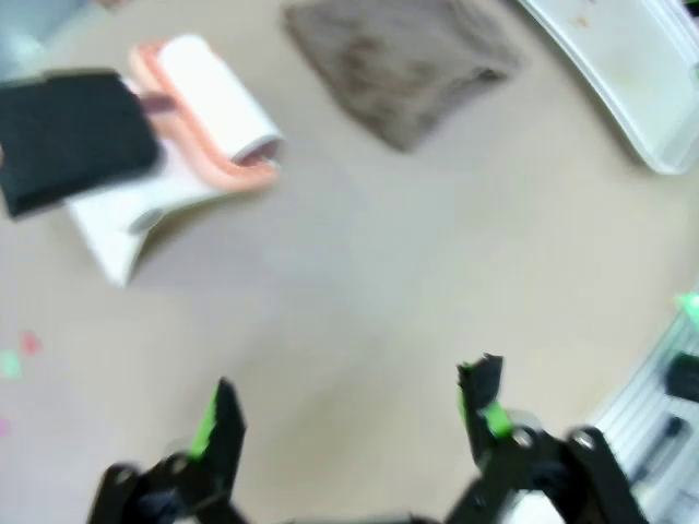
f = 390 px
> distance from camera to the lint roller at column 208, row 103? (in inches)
8.9in
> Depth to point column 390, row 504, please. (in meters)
0.304m
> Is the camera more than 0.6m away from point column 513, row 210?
nope
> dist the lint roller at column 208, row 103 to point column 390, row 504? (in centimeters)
34.3cm
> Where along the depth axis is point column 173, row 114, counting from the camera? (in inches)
8.3in
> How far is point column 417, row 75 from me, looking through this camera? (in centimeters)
27.7cm
